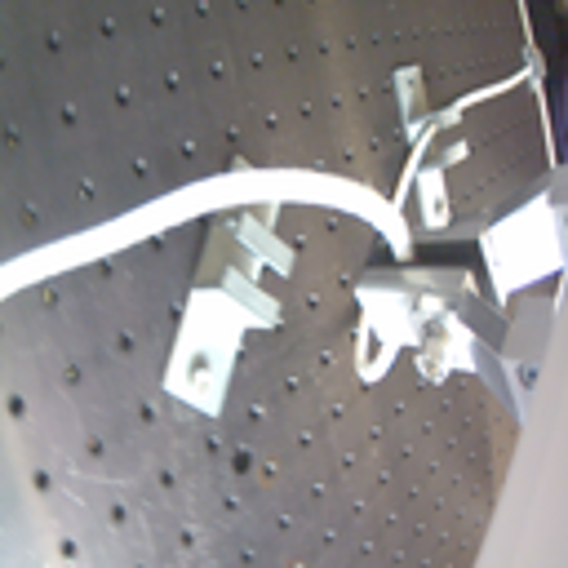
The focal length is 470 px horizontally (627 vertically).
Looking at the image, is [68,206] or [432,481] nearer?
[68,206]

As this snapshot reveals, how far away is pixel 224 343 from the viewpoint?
0.726 feet

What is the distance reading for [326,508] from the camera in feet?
0.853

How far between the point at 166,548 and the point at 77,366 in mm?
75

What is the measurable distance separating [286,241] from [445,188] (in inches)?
6.21

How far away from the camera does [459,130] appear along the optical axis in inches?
14.09

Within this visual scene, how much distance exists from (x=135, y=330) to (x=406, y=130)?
0.691 ft

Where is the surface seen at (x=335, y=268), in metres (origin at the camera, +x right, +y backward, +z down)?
(0.031, -0.269, -0.008)

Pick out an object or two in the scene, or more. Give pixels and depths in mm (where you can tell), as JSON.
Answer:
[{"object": "cable", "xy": [139, 237]}, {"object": "fixture", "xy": [237, 317], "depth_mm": 213}]

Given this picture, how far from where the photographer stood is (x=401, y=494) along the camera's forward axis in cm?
30.0

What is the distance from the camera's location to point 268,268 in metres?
0.240

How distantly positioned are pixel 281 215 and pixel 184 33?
0.284 ft

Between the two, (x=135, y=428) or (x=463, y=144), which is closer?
(x=135, y=428)

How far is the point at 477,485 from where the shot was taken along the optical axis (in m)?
0.361

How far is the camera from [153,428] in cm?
20.1

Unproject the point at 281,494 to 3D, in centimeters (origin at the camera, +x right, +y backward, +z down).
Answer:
(0.0, -24.2, 8.2)

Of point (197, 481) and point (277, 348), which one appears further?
point (277, 348)

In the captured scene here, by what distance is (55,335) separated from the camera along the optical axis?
0.582 ft
